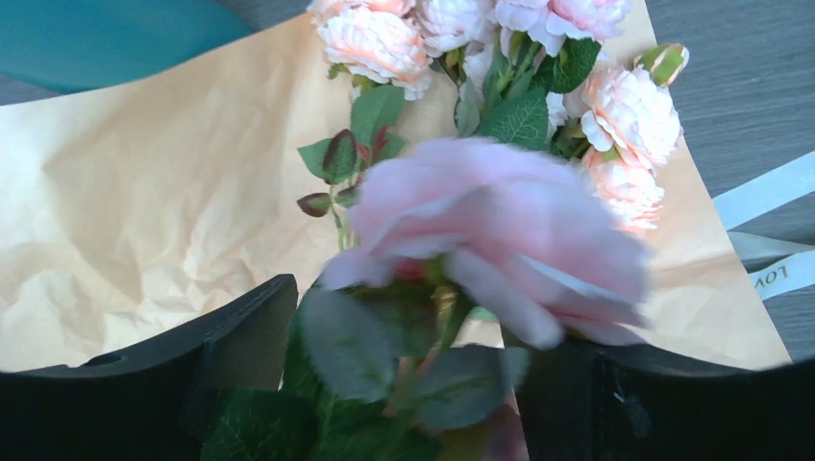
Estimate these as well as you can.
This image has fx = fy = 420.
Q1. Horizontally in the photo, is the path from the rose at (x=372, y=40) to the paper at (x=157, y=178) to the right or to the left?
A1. left

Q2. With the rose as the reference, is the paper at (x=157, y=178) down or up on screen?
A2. down

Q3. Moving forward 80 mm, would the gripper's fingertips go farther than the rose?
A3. nope

